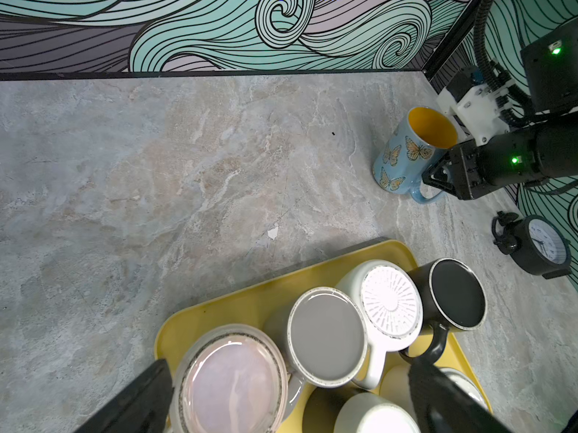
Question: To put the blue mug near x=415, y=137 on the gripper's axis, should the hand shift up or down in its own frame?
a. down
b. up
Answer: b.

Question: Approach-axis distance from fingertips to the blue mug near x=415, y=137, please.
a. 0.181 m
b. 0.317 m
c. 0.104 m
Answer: b.

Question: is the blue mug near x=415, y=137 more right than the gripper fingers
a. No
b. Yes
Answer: b.

